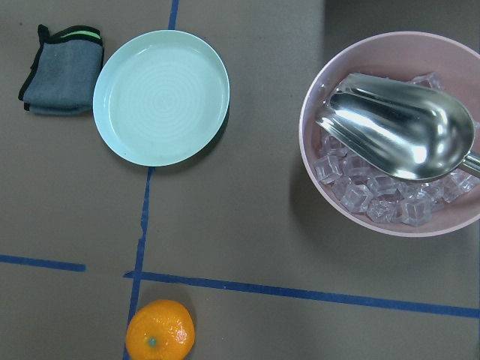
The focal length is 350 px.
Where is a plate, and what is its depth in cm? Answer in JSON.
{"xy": [162, 91], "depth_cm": 47.2}
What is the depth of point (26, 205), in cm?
47.6
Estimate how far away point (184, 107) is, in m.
0.464
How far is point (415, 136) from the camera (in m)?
0.328
